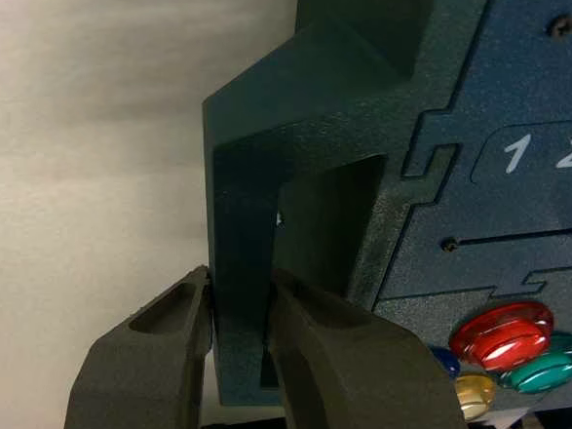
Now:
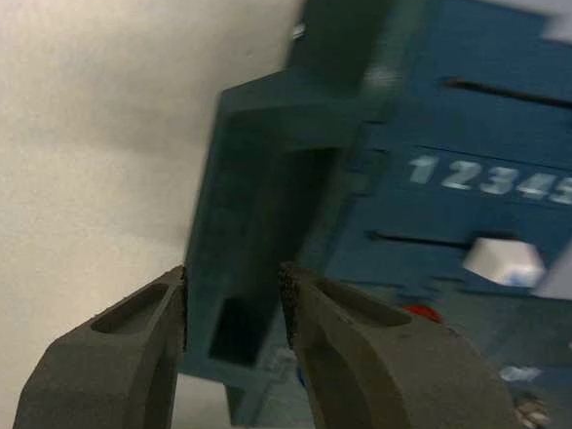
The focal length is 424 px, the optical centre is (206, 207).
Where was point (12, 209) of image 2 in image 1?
out of view
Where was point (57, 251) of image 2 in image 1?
out of view
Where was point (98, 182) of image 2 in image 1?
out of view
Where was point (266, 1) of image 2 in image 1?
out of view
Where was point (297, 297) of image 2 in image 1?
on the gripper
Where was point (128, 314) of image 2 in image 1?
on the gripper
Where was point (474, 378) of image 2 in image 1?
on the gripper
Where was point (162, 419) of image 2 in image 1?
on the gripper
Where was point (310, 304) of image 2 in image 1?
on the gripper
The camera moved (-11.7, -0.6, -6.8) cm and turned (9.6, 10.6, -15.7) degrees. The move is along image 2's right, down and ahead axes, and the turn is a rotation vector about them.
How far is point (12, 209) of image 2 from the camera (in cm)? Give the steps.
Match in image 1: out of view, so can't triangulate
Estimated depth ≈ 23.4 cm
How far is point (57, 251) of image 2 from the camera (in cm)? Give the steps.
Match in image 1: out of view, so can't triangulate
Estimated depth ≈ 25.3 cm
